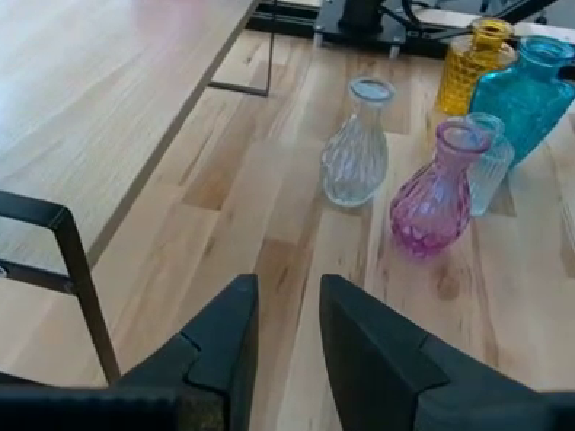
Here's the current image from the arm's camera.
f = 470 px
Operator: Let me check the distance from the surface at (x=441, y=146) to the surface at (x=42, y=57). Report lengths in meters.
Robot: 0.282 m
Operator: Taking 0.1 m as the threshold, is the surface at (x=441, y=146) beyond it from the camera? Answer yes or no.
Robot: yes
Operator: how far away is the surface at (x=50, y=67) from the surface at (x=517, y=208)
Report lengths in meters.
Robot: 0.419 m
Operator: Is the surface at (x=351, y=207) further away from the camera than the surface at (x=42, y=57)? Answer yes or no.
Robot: yes
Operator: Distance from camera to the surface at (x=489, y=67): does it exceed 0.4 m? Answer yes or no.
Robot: yes
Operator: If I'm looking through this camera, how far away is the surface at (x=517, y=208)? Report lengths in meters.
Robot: 0.464 m
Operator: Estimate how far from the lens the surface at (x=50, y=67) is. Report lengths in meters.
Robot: 0.292 m
